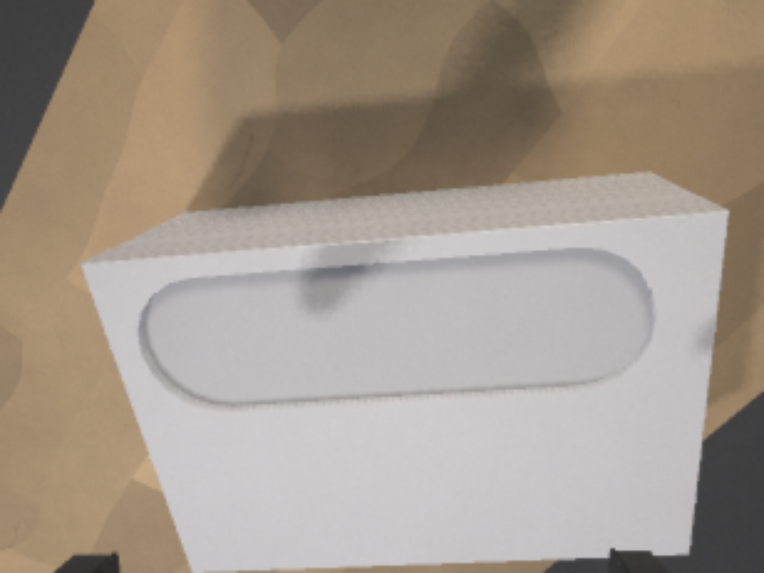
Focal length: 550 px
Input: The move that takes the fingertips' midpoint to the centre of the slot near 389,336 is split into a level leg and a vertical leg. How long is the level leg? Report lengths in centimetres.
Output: 2.8
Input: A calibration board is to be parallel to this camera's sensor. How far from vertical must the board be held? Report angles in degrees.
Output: 68
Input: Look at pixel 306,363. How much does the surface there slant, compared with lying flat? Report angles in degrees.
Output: 0
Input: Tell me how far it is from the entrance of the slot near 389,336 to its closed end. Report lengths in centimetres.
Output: 0.3
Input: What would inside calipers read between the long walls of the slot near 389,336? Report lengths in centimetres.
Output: 4.6
